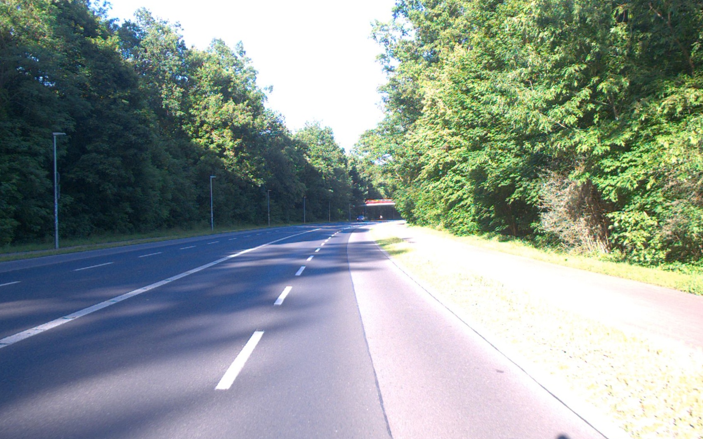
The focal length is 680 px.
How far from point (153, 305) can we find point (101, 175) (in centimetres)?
3218

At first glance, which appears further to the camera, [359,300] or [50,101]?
[50,101]

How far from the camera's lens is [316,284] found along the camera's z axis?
1623 cm

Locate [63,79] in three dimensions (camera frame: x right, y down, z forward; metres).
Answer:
(-15.74, -7.27, 36.86)

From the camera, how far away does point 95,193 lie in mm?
45889

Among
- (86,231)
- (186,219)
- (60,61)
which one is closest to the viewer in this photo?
(60,61)

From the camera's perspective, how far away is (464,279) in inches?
650

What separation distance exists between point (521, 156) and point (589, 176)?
10464mm

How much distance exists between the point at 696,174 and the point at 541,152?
9591 mm

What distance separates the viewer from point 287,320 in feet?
34.6

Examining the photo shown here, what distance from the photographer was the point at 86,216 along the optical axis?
140ft

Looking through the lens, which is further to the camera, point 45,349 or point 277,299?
point 277,299

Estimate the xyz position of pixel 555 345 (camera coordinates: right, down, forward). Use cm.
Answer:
(250, 147, 834)

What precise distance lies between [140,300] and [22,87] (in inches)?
1220

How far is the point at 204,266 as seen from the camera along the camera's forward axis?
21115mm

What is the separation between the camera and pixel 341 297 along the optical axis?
44.2 feet

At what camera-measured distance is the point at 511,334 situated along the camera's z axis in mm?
9202

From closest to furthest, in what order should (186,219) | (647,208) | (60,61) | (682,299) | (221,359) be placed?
(221,359)
(682,299)
(647,208)
(60,61)
(186,219)

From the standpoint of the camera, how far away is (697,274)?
16480mm

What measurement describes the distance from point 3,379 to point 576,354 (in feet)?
20.1

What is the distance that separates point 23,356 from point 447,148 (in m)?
40.2

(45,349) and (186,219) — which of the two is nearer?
(45,349)

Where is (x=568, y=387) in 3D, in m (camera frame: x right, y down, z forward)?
(2.07, 1.53, 6.49)
